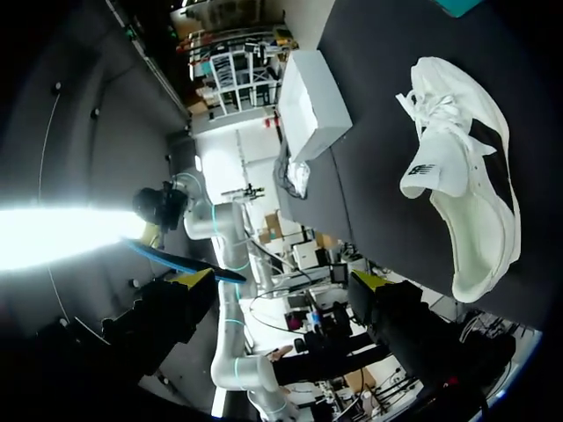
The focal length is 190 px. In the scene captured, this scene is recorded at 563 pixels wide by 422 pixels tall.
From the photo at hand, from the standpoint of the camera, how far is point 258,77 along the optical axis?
3536mm

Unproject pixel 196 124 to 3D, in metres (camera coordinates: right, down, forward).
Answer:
(-2.426, -2.337, 4.462)

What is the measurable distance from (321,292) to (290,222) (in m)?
2.486

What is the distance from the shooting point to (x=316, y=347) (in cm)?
192.8

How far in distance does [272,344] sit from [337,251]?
14.032ft

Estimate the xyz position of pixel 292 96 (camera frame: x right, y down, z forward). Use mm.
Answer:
(39, -460, 672)

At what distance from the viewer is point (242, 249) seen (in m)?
0.575

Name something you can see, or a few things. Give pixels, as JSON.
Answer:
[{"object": "sneaker", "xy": [462, 185]}]

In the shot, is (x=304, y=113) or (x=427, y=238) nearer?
(x=427, y=238)

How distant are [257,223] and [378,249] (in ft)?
13.240

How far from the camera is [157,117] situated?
3175 mm

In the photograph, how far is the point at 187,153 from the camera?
14.562 ft

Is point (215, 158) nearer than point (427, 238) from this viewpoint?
No

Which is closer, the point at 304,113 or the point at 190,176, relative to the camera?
the point at 190,176

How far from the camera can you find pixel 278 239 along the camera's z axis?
4.560 metres

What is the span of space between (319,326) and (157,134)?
4897 mm

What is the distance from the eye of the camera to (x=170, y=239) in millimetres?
3580

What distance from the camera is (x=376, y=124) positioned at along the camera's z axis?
0.337 meters
